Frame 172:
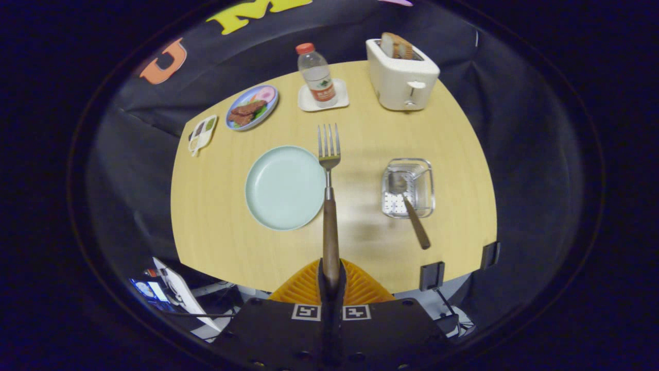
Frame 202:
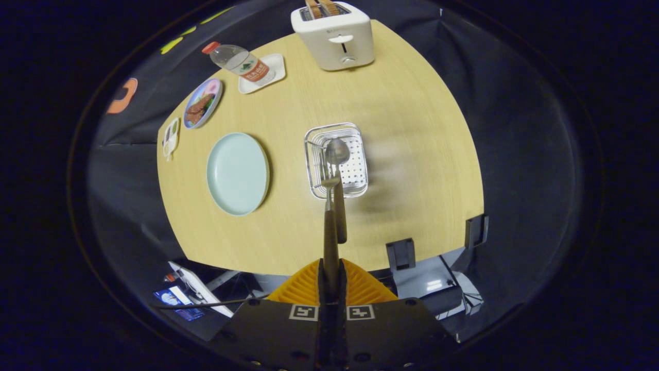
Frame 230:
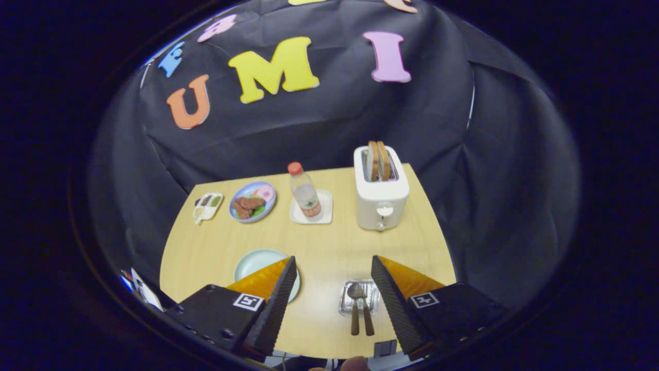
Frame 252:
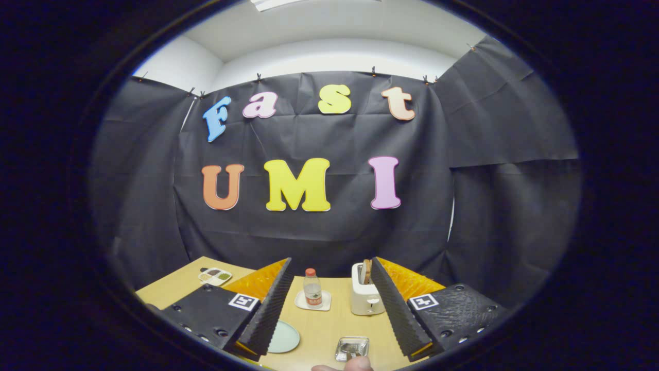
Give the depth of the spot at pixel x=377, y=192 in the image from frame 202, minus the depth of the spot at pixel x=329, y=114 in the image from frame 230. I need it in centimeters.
-30.9 cm.
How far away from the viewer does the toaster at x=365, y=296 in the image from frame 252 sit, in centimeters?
37.3 cm.
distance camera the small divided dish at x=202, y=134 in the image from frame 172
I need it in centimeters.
45.5 cm.
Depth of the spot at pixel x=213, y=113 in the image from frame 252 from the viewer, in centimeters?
83.1 cm.
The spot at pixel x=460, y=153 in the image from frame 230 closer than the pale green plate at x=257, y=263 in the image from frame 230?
No.
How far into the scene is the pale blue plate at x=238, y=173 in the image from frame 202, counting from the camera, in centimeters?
33.9 cm.
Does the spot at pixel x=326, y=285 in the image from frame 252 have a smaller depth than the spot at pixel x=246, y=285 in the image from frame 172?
No.
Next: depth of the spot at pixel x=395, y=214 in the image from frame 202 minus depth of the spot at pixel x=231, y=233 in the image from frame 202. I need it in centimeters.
-8.3 cm.
